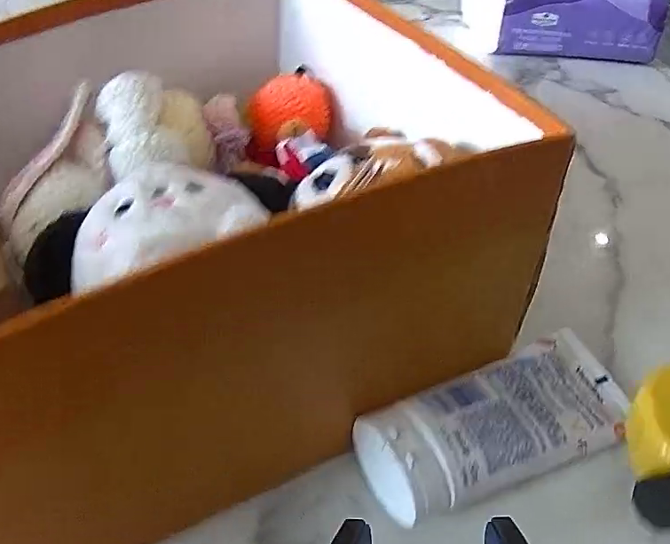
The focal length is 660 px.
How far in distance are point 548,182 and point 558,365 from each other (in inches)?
3.64

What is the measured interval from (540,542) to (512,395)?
0.183 feet

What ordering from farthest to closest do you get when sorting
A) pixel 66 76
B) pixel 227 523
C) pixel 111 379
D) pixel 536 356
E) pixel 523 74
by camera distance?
pixel 523 74
pixel 66 76
pixel 536 356
pixel 227 523
pixel 111 379

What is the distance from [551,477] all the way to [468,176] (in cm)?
12.5

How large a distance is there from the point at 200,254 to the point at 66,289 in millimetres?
124

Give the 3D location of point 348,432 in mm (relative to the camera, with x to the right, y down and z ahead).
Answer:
(4, 57, 232)

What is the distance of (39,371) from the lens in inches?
5.50

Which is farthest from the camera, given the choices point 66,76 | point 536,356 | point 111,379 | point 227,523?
point 66,76

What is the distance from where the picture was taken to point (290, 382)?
0.19m

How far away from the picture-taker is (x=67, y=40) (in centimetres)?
29.5

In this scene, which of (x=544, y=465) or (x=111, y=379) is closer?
(x=111, y=379)

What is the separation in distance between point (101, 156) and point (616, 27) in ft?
1.37

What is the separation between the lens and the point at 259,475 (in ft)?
0.72

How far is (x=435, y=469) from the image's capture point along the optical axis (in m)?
0.21

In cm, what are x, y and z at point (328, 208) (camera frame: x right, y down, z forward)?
(-0.2, -1.5, 15.9)

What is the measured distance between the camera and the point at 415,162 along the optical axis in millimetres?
231

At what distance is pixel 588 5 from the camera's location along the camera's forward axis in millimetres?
477

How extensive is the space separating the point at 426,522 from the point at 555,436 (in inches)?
2.25

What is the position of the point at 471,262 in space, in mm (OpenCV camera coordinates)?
(42, -3, 204)

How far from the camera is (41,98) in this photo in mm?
305

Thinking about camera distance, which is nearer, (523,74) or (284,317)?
(284,317)

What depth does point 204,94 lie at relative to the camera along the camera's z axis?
0.36 meters

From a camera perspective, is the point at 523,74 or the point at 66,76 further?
the point at 523,74
